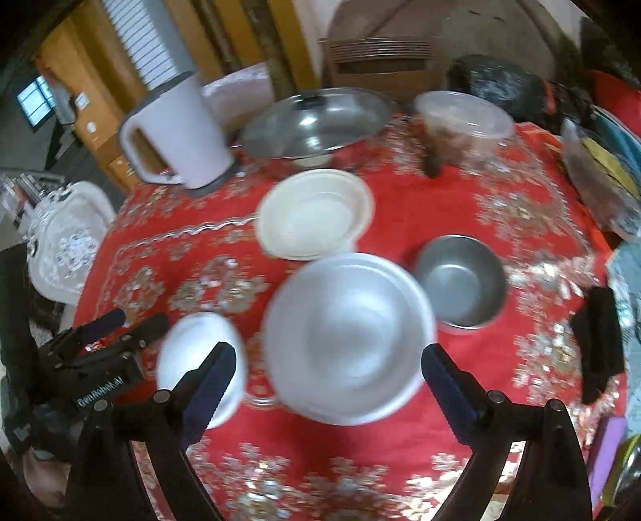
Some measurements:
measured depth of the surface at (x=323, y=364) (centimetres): 25.0
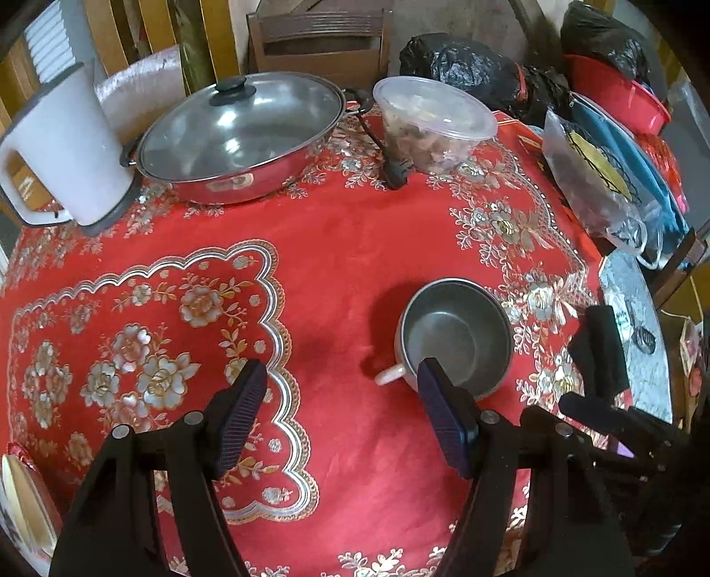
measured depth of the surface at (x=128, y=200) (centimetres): 30.2
